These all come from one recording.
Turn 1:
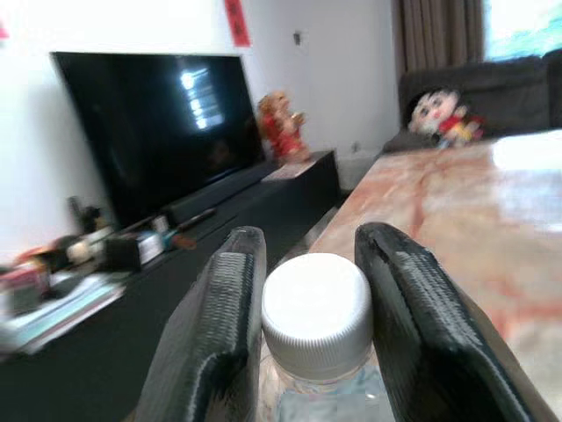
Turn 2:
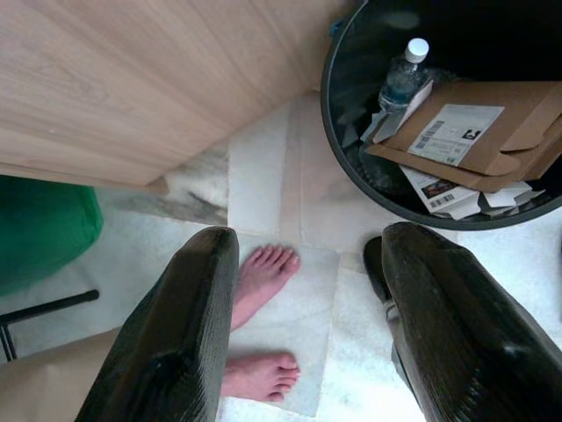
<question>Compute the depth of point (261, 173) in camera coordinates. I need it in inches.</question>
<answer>26.8 in</answer>
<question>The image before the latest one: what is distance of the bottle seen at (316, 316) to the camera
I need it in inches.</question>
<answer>3.1 in</answer>
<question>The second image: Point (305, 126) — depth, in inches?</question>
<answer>26.2 in</answer>
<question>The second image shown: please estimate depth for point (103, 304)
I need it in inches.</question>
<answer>30.9 in</answer>
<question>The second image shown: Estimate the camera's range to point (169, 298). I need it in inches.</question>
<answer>2.5 in</answer>
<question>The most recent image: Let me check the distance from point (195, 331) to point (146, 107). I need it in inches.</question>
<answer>15.6 in</answer>
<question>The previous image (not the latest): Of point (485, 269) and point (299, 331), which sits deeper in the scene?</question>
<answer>Point (485, 269)</answer>
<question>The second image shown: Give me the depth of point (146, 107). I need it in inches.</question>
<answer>15.8 in</answer>
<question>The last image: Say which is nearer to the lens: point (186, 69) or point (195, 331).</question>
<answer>Point (195, 331)</answer>
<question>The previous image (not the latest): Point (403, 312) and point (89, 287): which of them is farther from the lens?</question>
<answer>Point (89, 287)</answer>
